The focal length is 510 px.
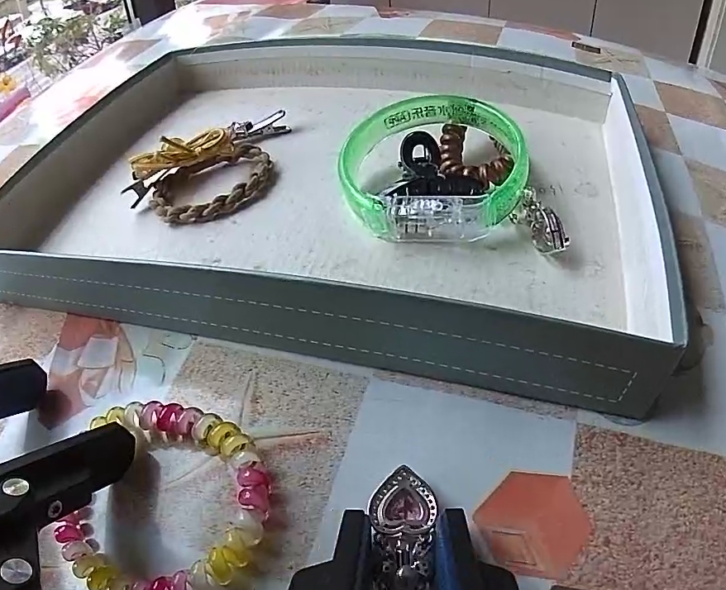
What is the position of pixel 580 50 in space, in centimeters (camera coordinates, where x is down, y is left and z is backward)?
(-22.1, -17.8, -37.7)

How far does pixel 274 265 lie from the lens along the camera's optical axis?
189 millimetres

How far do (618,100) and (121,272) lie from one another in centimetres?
25.0

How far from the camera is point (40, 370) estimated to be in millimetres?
159

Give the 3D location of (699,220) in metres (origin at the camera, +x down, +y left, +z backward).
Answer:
(-0.045, -0.161, -0.208)

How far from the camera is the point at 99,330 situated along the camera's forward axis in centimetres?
18.0

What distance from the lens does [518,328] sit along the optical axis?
0.409 feet

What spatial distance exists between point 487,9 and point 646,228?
139.7 cm

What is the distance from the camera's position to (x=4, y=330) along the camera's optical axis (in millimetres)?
189

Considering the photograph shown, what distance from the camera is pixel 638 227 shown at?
0.576ft

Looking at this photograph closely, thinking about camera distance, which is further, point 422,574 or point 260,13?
point 260,13

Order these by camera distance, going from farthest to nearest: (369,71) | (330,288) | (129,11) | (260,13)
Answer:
1. (129,11)
2. (260,13)
3. (369,71)
4. (330,288)

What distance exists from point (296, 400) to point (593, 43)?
1.408ft

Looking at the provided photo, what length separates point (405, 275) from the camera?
18.0 cm

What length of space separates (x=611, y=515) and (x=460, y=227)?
0.368ft

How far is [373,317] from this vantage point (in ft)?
0.454

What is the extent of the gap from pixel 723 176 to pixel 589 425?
20.7cm

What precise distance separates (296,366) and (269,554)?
0.061 meters

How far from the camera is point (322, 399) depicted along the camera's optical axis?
0.151 meters

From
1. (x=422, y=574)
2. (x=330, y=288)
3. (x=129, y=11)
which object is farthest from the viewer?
(x=129, y=11)

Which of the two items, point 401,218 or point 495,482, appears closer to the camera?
point 495,482

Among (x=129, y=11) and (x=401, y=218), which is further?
(x=129, y=11)

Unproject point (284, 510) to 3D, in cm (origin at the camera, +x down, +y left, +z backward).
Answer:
(5.7, 2.2, -12.7)
